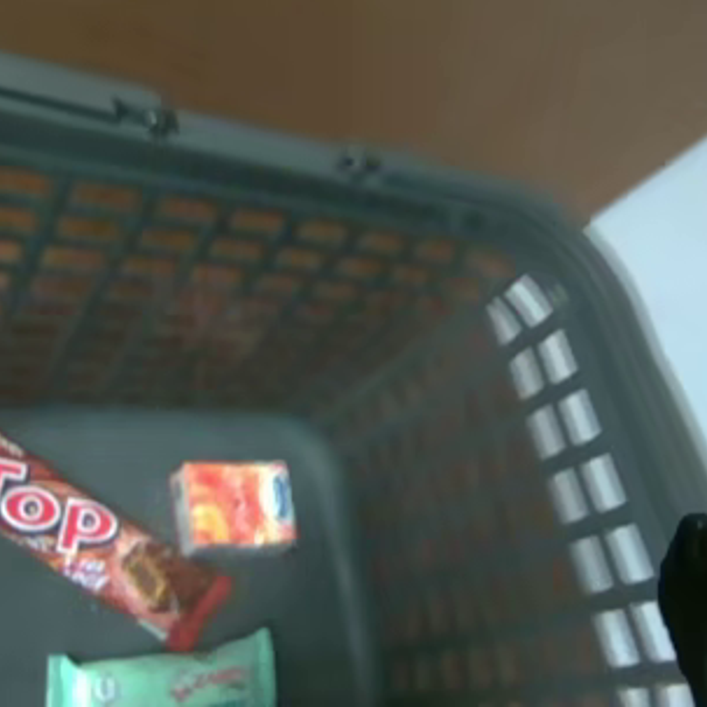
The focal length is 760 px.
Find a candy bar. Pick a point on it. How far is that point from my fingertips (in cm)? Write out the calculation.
Where the fingertips would meet: at (288, 556), depth ~ 9.5 cm
Candy bar: at (3, 486), depth ~ 41.5 cm
Ahead = object depth - fingertip depth = 41.5 - 9.5 = 32.0 cm
Right of the fingertips ~ -16.0 cm
Down from the fingertips ~ 7.5 cm
Straight-line distance = sqrt(ahead**2 + right**2 + down**2) = sqrt(32.0**2 + (-16.0)**2 + 7.5**2) = 36.6 cm
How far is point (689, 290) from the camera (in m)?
0.611
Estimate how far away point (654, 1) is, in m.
0.455
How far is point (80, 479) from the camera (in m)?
0.453
